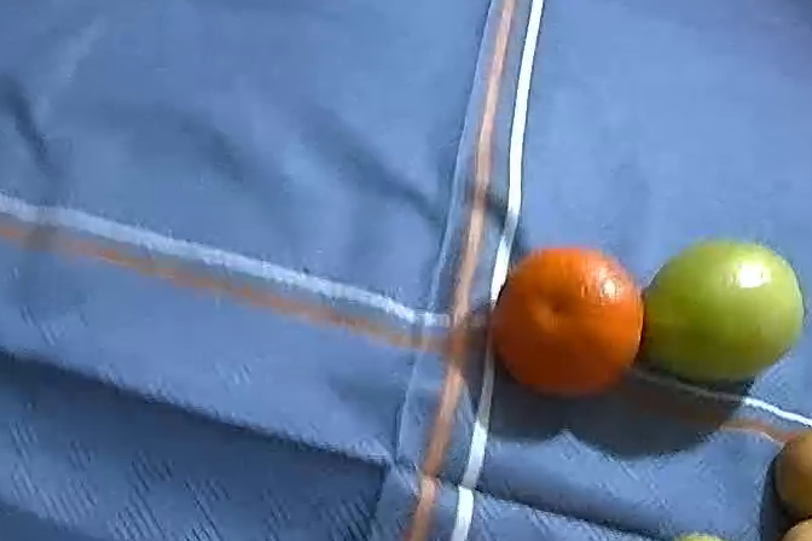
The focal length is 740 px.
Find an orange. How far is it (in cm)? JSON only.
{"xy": [564, 329], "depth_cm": 16.6}
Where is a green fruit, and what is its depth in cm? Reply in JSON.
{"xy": [726, 302], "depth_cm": 16.7}
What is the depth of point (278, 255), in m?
0.187
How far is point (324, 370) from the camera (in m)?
0.177
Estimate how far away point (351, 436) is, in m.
0.172
